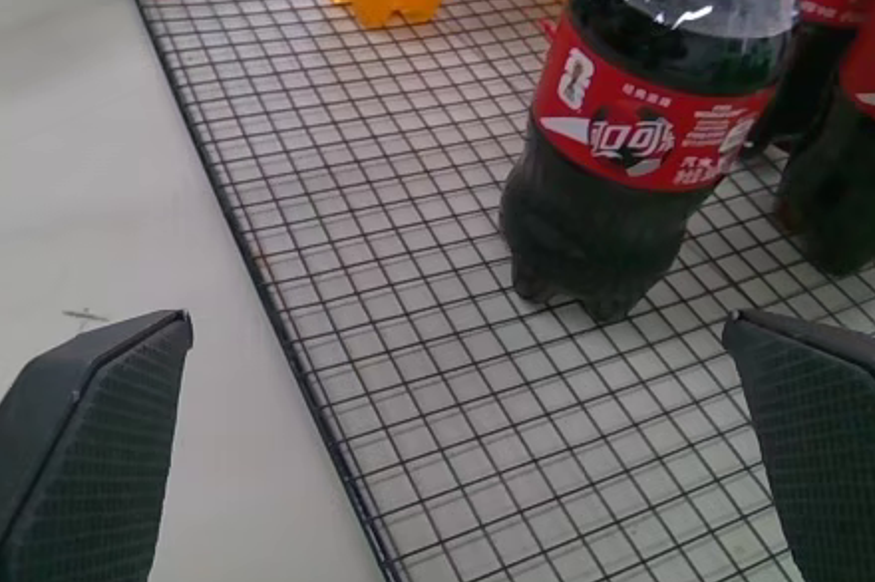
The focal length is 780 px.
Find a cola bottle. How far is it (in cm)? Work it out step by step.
Location: (643, 112)
Edges: (560, 20), (774, 87)
Apparent span = sqrt((774 - 560)^2 + (87 - 20)^2) = 224 px
Physical span: about 6.2 cm
Distance = focal length * physical span / apparent span = 780 * 6.2 / 224 = 21.6 cm
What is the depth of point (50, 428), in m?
0.066
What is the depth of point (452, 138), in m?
0.330
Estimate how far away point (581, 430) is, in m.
0.244
